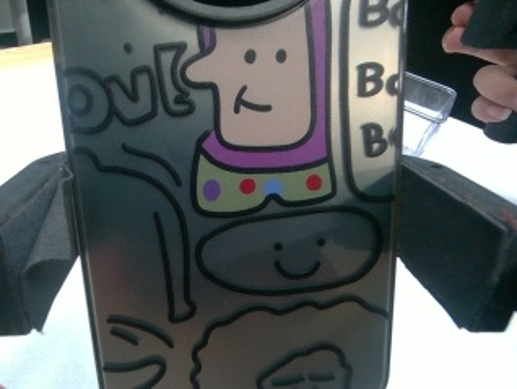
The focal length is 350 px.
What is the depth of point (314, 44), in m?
0.07
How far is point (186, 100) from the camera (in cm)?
7.1
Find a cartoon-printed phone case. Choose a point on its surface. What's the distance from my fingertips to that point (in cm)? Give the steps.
Where the fingertips would meet: pixel (233, 178), depth ≈ 10.8 cm
Cartoon-printed phone case: pixel (231, 101), depth ≈ 7.2 cm
Ahead = object depth - fingertip depth = 7.2 - 10.8 = -3.6 cm
Right of the fingertips ≈ -0.2 cm
Down from the fingertips ≈ -1.4 cm
Total distance = √(ahead² + right² + down²) = √((-3.6)² + (-0.2)² + (-1.4)²) = 3.9 cm
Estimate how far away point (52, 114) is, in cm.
31.7
